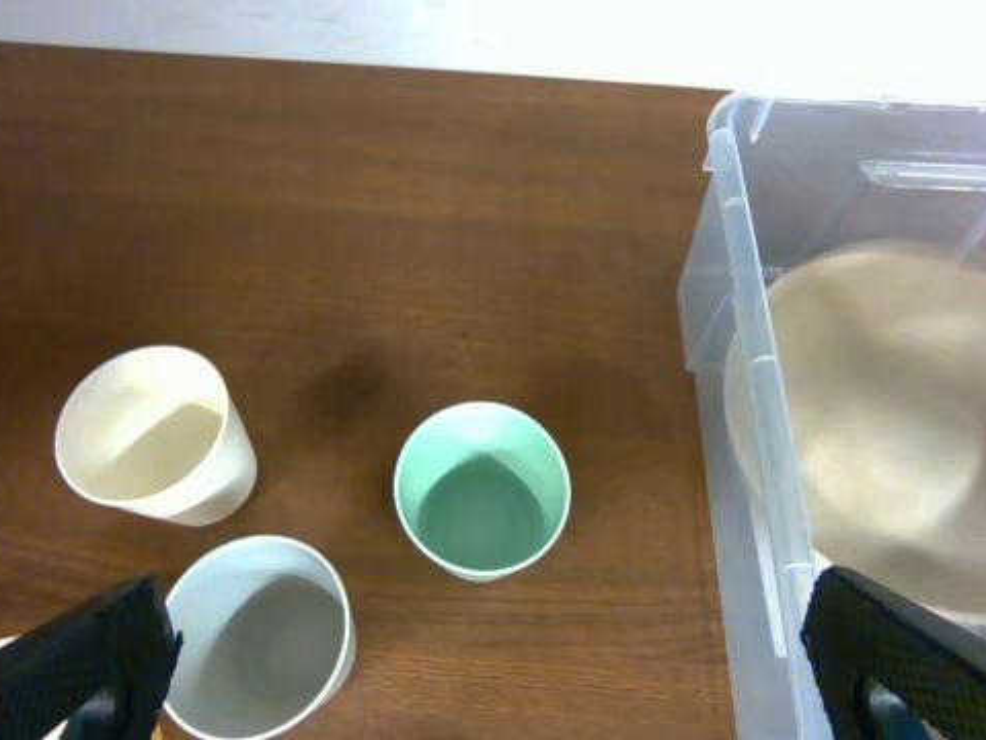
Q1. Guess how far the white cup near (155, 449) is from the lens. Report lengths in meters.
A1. 0.341 metres, roughly.

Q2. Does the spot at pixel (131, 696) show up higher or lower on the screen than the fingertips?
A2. In the frame, the spot at pixel (131, 696) appears lower than the fingertips.

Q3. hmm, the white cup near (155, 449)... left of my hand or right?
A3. Should be left.

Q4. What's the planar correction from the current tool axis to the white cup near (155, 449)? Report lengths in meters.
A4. You'd move 0.175 metres to the left and 0.113 metres down.

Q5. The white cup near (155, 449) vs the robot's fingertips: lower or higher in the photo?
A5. The white cup near (155, 449) is higher in the photo.

